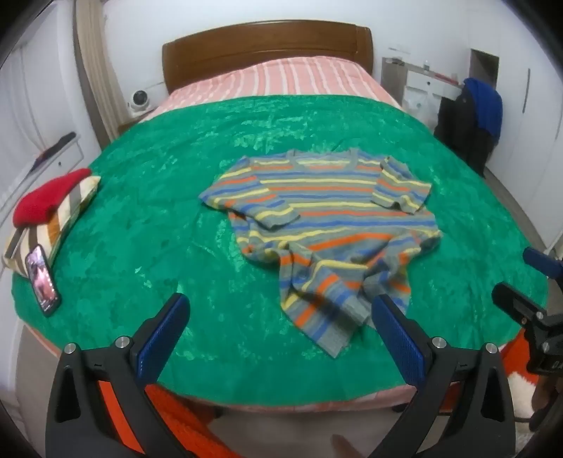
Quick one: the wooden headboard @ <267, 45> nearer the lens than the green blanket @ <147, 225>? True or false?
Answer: false
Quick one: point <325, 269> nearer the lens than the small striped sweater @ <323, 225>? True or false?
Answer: true
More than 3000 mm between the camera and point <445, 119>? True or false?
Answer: false
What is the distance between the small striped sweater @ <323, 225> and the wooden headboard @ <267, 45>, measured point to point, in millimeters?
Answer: 1801 mm
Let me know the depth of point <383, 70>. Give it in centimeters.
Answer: 146.7 cm
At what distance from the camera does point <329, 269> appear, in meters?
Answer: 0.255 m
